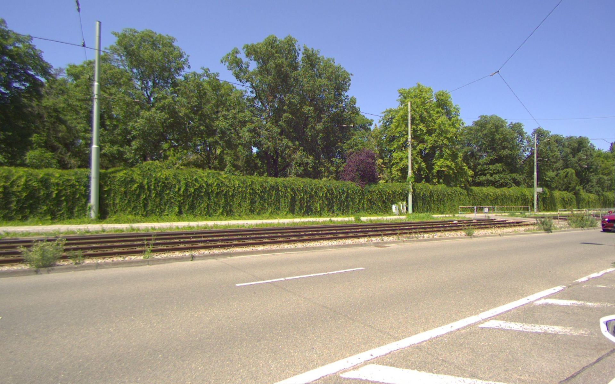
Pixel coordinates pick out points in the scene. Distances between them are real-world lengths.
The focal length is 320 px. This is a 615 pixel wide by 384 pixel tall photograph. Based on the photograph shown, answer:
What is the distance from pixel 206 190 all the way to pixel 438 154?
106 ft

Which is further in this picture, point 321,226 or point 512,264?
point 321,226

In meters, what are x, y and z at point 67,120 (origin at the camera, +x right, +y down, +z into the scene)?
(-24.56, -7.14, 31.90)

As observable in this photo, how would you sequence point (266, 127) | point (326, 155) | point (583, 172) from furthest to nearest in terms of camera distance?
point (583, 172) → point (326, 155) → point (266, 127)

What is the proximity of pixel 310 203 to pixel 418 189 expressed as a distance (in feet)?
42.2

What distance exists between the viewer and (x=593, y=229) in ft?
53.7

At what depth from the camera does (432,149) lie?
39.2m

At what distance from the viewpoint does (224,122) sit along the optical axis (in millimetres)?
26920

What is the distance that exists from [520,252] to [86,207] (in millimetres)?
19413

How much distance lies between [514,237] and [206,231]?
13015mm

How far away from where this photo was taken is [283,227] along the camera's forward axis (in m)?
16.5

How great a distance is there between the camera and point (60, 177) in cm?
1626

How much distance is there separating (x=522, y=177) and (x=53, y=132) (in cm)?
6046

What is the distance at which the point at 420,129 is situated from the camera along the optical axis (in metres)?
35.5

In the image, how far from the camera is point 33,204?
51.7 feet

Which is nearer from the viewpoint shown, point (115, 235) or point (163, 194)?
point (115, 235)

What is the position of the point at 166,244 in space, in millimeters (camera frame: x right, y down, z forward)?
(-4765, 1602, 10504)

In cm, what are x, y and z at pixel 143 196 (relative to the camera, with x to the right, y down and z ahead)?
(-964, 12, 1834)

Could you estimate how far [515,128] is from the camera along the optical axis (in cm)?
4611

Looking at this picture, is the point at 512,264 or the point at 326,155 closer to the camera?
the point at 512,264

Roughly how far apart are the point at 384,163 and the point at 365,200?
74.7 feet

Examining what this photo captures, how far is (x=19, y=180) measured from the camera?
50.4 ft

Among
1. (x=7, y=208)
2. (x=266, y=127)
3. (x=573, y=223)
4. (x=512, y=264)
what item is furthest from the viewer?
(x=266, y=127)
